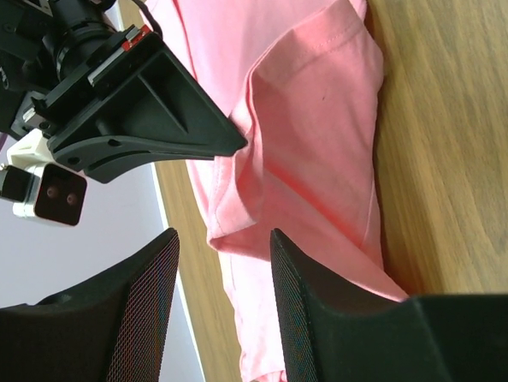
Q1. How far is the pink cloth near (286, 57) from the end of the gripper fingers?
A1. roughly 0.109 meters

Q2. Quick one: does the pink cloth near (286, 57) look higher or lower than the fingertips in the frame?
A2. higher

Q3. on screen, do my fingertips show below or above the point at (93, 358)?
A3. above

